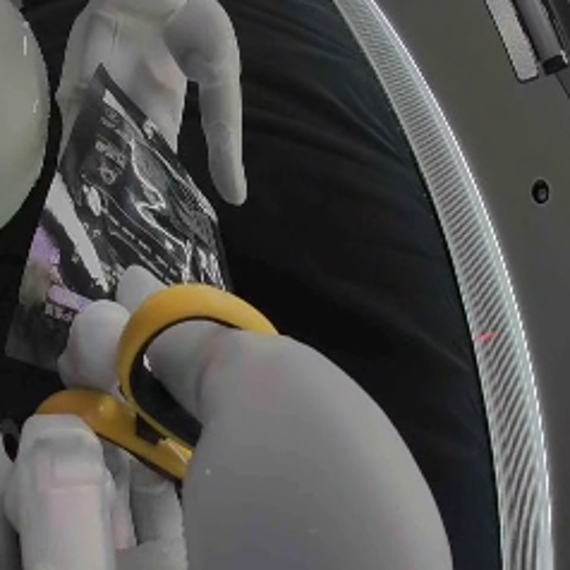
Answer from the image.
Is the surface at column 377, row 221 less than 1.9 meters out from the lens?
Yes

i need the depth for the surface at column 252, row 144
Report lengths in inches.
42.1 inches

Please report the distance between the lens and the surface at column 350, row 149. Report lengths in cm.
137.1 centimeters

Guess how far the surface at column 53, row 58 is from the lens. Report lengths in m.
0.810 meters

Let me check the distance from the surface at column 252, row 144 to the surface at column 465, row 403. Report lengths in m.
1.129 meters

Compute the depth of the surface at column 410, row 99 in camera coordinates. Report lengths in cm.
163.9 centimeters

